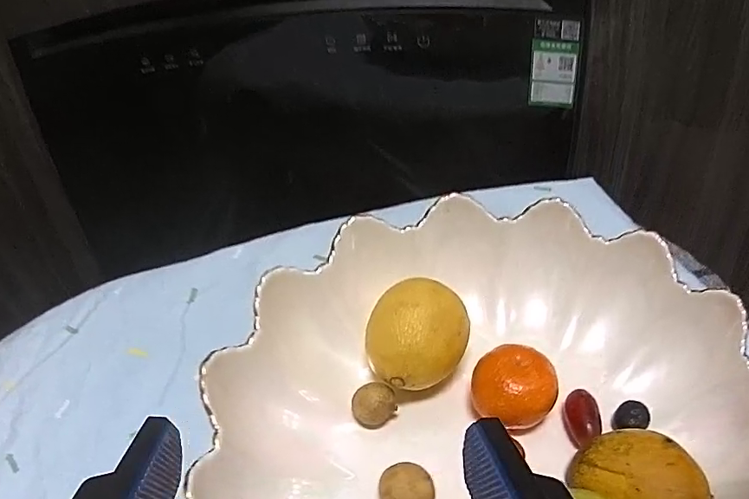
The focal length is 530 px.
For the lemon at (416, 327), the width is 51 mm.
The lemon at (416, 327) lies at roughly 258 mm from the camera.
